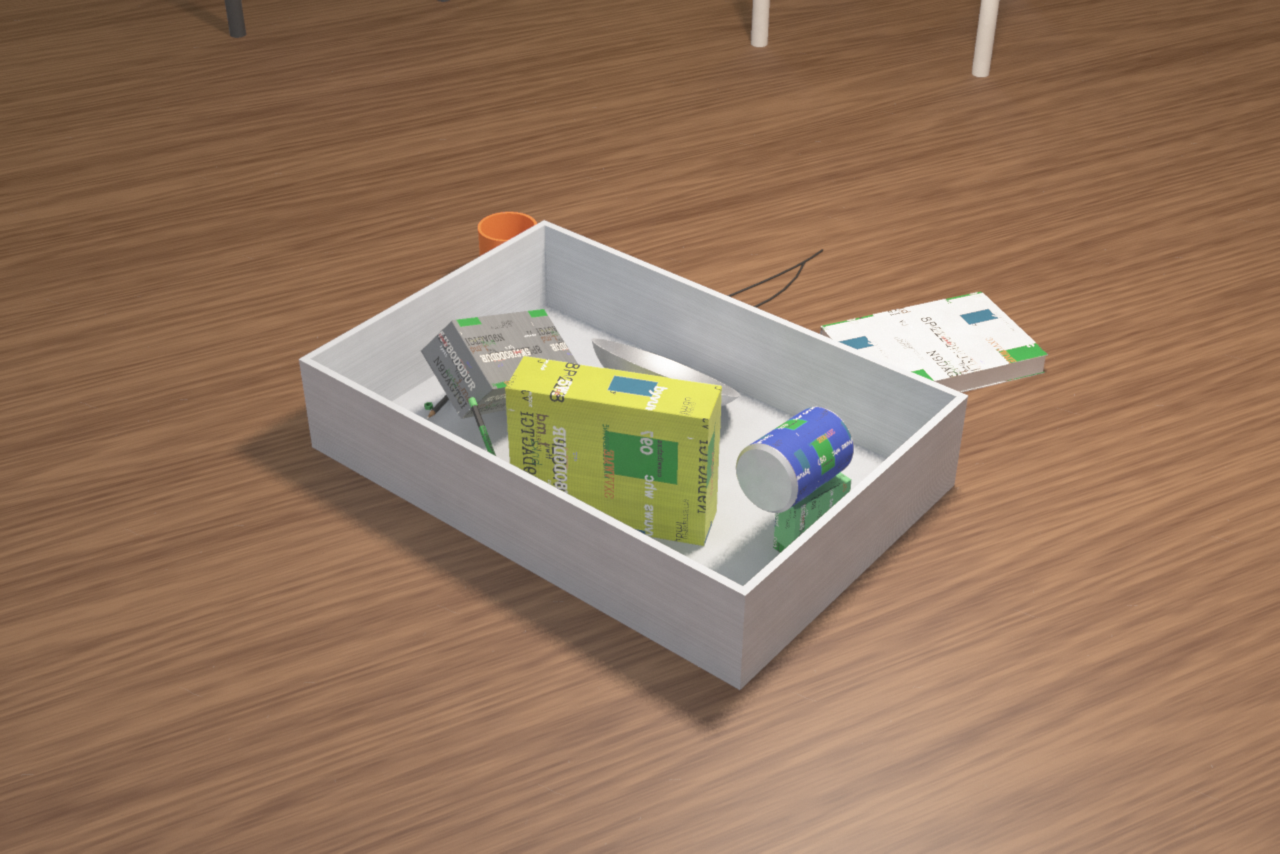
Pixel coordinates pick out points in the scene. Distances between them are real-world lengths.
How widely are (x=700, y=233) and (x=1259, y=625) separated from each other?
3.092 ft

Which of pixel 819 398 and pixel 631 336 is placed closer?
pixel 819 398

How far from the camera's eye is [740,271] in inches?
82.78

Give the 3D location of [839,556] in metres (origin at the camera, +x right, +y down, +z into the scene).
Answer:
(0.197, 0.128, 1.554)

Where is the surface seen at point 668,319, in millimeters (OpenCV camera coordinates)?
(34, -129, 1895)

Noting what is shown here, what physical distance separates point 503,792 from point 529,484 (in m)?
0.311

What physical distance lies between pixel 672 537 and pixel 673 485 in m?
0.070

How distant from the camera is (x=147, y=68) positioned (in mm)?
2629

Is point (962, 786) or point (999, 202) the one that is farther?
point (999, 202)

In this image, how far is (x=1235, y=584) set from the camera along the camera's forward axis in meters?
1.606

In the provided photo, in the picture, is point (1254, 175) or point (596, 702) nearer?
point (596, 702)

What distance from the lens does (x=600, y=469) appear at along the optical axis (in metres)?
1.622

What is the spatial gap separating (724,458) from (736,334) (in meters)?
0.157

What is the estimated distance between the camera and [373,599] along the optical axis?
1.586 meters

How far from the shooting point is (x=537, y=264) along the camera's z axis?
197.8 centimetres

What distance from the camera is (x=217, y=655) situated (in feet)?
4.992

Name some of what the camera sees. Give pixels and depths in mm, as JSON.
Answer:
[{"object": "book", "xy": [946, 342], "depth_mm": 1916}, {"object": "can", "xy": [794, 459], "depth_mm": 1530}]

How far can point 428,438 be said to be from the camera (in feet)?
5.337
